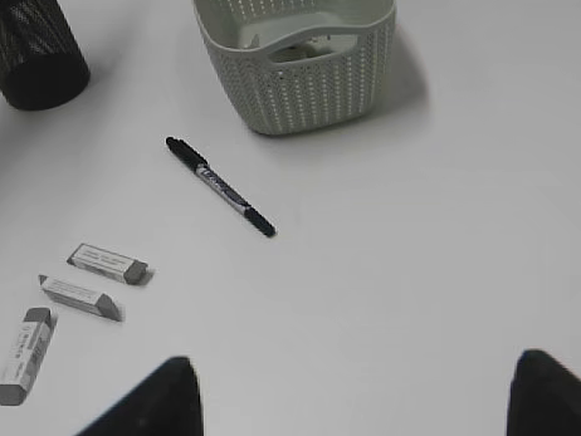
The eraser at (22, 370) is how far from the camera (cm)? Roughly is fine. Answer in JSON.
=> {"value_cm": 38}
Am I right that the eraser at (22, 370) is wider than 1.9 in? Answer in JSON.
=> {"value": false}
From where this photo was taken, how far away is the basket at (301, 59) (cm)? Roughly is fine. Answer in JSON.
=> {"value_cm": 48}
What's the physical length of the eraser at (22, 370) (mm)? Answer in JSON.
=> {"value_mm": 67}
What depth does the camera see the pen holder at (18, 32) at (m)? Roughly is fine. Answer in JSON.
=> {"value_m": 0.50}
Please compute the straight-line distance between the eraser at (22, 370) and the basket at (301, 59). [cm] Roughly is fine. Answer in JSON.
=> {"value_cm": 29}
